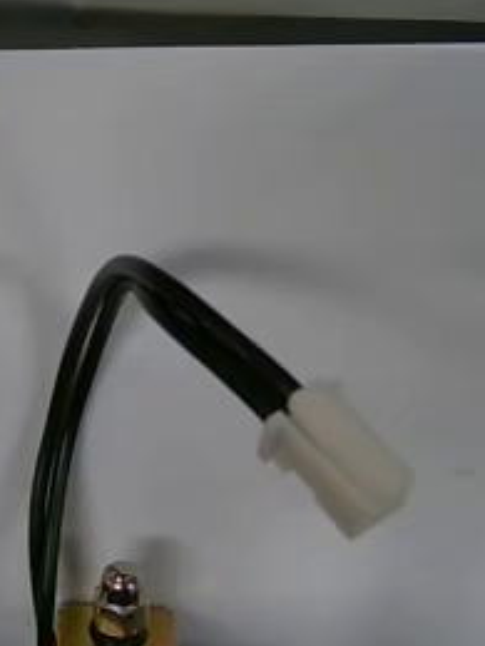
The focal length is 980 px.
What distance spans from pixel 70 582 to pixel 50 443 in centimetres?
1.8

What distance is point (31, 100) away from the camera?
91 mm

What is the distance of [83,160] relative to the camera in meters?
0.094

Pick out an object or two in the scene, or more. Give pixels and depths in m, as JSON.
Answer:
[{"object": "white plug", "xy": [339, 463], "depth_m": 0.060}]

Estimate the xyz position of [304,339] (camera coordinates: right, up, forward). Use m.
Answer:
(0.006, -0.002, 0.103)

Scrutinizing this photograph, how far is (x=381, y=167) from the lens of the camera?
3.88 inches

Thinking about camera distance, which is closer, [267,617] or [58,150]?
[58,150]

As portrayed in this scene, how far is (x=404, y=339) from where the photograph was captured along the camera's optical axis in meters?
0.105

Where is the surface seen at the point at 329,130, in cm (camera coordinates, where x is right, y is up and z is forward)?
(0.8, 1.9, 9.7)

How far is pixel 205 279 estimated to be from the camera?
3.92 inches

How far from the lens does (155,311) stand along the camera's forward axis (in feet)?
0.306

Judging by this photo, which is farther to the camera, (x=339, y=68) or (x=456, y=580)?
(x=456, y=580)

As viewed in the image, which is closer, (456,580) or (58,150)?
(58,150)

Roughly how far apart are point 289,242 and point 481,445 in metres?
0.032

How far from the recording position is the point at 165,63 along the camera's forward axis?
0.301 ft

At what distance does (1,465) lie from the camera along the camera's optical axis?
0.103 m

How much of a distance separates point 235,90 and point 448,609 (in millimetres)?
64

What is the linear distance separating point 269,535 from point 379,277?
31 millimetres
